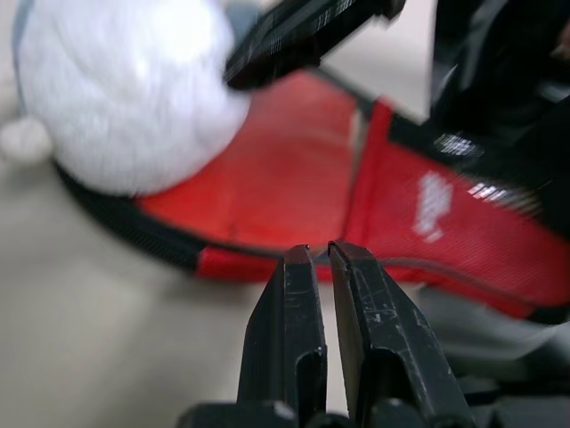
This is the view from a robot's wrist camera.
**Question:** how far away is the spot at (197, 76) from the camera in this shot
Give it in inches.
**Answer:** 4.5 inches

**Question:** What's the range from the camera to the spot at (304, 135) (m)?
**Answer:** 0.180 meters

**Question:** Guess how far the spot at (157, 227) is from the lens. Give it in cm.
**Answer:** 13.0 centimeters

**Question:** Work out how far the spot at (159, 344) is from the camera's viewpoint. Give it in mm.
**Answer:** 124 millimeters

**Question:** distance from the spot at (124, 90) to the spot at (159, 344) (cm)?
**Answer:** 8.7 centimeters

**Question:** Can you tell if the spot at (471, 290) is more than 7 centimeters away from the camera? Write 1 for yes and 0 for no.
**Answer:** 1

